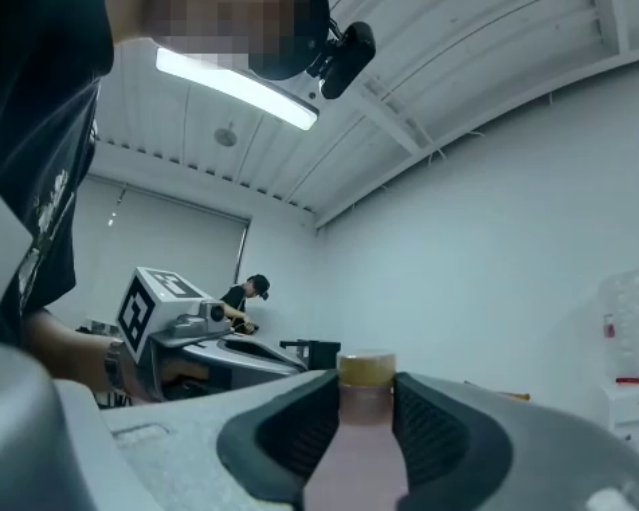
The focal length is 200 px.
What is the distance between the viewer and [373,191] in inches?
96.28

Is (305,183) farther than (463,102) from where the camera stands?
Yes

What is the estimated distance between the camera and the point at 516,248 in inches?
36.88

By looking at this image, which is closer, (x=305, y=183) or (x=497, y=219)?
(x=497, y=219)

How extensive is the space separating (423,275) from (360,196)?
4.407 feet

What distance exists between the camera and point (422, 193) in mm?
1766

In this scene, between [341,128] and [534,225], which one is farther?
[341,128]

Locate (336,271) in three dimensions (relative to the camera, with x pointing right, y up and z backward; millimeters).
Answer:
(219, -212, -2677)

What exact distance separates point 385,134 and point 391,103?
34.4 centimetres

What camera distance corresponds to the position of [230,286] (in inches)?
107.83

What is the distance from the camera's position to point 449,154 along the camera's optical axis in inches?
62.31

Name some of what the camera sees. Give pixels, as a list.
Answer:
- pale pink bottle (353, 498)

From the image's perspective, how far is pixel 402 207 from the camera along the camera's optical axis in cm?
195.7

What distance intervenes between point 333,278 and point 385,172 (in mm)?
1470

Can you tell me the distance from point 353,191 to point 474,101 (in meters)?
1.704

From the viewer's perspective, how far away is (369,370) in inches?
3.61

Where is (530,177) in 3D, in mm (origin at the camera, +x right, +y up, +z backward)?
(1431, 593, -908)

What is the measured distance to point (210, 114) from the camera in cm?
180.0
